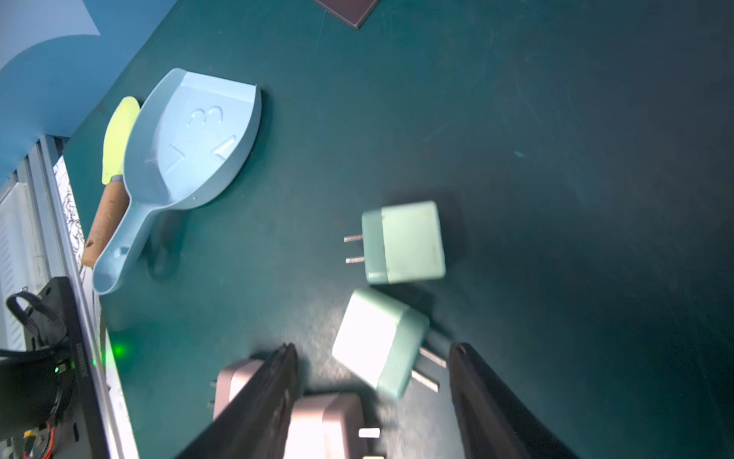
[request] Give the 3D distance separating the spot at pixel (121, 327) and the spot at pixel (306, 187). Answer in a sentence.
[reply] That's roughly 9.0 inches.
[request] Give the 3D distance separating the spot at pixel (565, 384) and the spot at pixel (601, 90). Answer in a sentence.
[reply] That's roughly 6.1 inches.
[request] Give the 3D distance separating the spot at pixel (333, 34) and the spot at pixel (75, 183). Answer in a sentence.
[reply] That's roughly 14.2 inches.
[request] depth check: the spot at pixel (75, 183) vs the spot at pixel (333, 34), which is farther
Answer in a sentence.
[reply] That would be the spot at pixel (75, 183).
[request] Depth estimate for the spot at pixel (121, 327), please. Tell me briefly.
[reply] Close to 9.8 inches.
[request] What distance is the spot at pixel (306, 187) from the camera at? Answer in a sentence.
[reply] Its depth is about 8.1 inches.
[request] What's the z-distance of the spot at pixel (601, 90) from the camera? Answer in a sentence.
[reply] It's roughly 5.9 inches from the lens.
